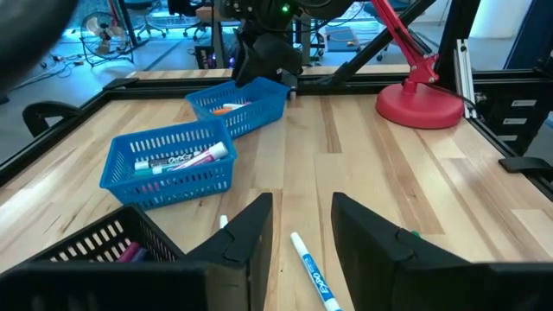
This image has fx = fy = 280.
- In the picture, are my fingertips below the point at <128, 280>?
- no
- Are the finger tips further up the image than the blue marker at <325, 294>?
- yes
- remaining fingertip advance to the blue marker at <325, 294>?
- 0.090 m
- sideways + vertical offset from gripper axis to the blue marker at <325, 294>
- right 0.030 m and down 0.137 m
